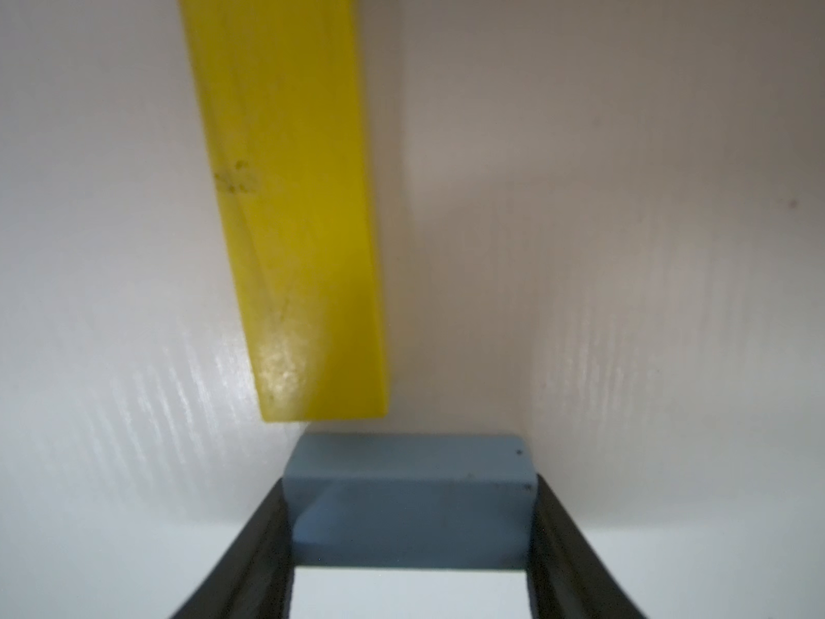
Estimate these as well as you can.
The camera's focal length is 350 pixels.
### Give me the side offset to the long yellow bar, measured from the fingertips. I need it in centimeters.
Left 2 cm.

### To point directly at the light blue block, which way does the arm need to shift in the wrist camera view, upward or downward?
Up.

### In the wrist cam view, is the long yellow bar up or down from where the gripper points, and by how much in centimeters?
Up 7 cm.

